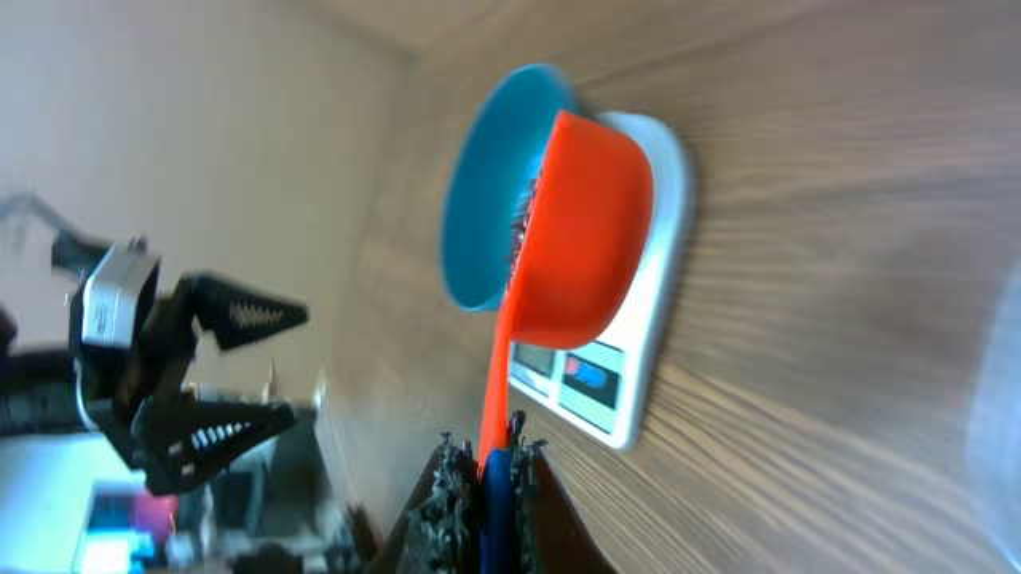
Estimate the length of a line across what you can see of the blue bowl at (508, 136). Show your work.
Real size ≈ 16.9 cm
Edges: (452, 298), (545, 63)
Apparent size = √((545 − 452)² + (298 − 63)²) = 253 px
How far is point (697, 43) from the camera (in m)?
0.359
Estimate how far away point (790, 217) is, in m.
0.271
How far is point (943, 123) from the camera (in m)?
0.220
